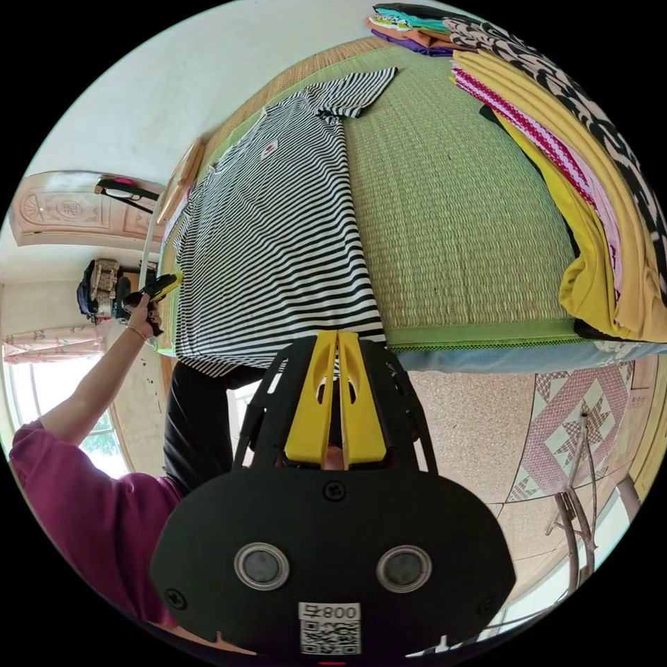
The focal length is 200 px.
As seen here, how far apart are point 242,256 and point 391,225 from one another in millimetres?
274

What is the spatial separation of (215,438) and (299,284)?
1.585 feet

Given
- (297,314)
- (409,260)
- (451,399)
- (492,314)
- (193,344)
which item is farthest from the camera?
(451,399)

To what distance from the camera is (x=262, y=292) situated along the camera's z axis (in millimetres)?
288

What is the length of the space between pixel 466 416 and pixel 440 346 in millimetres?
696

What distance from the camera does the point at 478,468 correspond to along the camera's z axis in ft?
1.868

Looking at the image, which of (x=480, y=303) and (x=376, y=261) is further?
(x=376, y=261)

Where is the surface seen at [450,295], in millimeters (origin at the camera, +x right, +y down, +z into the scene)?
(106, -35, 158)

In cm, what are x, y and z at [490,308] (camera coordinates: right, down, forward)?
(13.7, -2.2, 13.8)

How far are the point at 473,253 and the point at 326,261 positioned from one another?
0.158 m

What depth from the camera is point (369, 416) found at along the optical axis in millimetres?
70

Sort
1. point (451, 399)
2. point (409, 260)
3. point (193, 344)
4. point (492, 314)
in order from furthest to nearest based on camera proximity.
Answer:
point (451, 399) → point (193, 344) → point (409, 260) → point (492, 314)

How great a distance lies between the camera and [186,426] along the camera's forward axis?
0.421 meters

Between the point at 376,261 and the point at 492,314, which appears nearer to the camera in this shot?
the point at 492,314

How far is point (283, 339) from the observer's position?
0.260m

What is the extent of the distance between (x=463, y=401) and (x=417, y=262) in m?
0.702

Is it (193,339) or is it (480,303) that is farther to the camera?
(193,339)

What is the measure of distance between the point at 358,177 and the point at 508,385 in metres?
0.804

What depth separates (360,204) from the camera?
20.8cm

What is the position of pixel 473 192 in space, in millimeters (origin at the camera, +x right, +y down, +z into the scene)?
(143, -147, 140)

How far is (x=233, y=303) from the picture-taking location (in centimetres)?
33.6

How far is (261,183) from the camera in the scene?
31.6 cm

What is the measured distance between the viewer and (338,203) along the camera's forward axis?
0.211m
